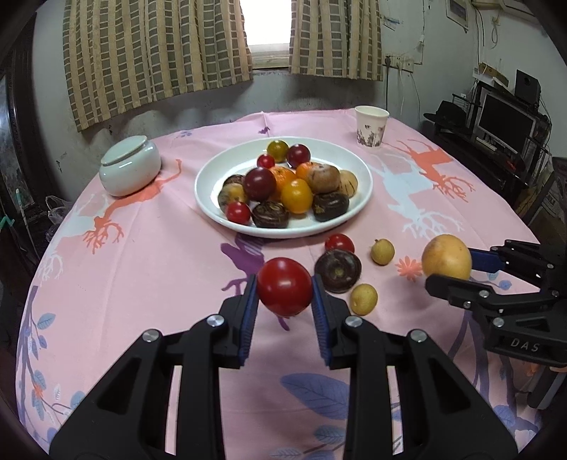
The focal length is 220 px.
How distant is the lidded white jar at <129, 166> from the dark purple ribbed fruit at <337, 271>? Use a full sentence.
The dark purple ribbed fruit at <337, 271> and the lidded white jar at <129, 166> sit about 37.3 cm from each other.
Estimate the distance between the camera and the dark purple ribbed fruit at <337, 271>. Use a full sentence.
The dark purple ribbed fruit at <337, 271> has a depth from the camera of 18.8 cm.
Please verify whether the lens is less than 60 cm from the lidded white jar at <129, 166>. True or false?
True.
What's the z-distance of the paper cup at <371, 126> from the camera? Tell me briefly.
The paper cup at <371, 126> sits 37.1 cm from the camera.
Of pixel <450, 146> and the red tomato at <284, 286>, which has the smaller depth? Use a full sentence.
For pixel <450, 146> versus the red tomato at <284, 286>, closer to the camera is the red tomato at <284, 286>.
